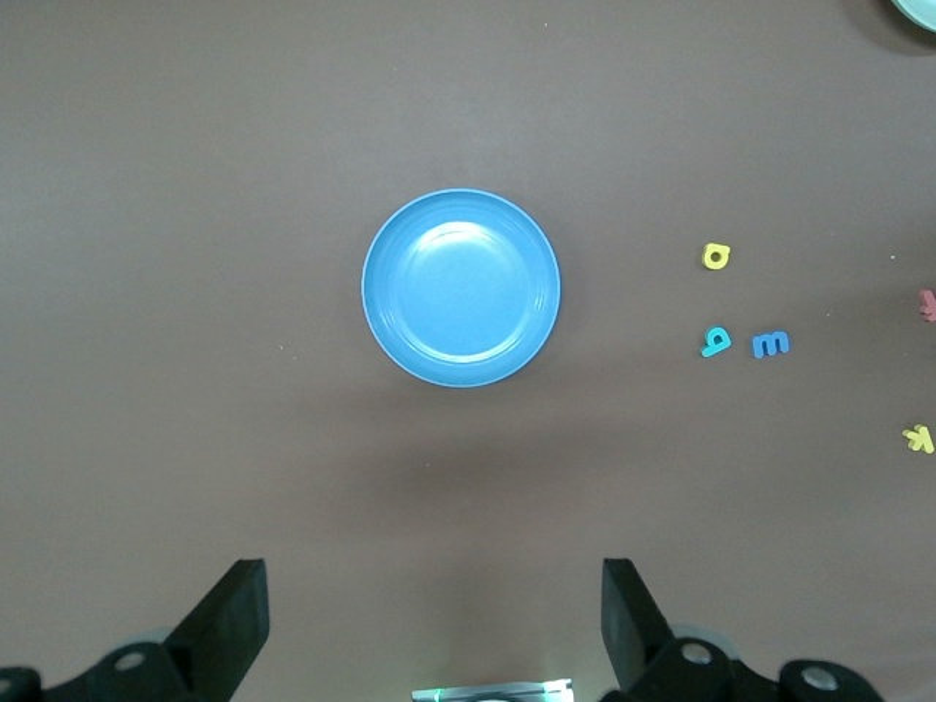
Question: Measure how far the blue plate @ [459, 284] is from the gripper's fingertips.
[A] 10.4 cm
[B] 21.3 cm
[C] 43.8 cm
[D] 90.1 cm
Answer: C

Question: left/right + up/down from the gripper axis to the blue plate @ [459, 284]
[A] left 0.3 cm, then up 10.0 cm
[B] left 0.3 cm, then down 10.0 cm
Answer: A

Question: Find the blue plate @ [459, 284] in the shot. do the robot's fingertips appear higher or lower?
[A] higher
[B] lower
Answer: B

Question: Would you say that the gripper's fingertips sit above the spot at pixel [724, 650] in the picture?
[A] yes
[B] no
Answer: A

